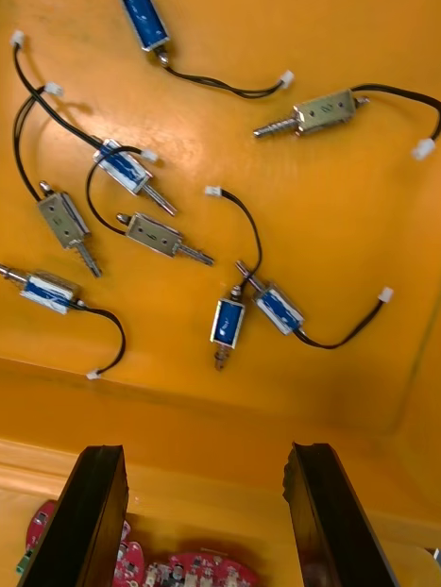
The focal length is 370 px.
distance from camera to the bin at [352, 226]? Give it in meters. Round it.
roughly 0.22 m
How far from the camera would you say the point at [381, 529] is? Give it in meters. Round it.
roughly 0.19 m
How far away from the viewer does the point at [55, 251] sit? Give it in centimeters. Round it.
roughly 22 cm
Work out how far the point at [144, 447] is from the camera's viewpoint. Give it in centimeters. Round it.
roughly 20 cm
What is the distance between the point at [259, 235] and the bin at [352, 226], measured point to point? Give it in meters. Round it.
roughly 0.05 m
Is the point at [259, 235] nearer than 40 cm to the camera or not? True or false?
true
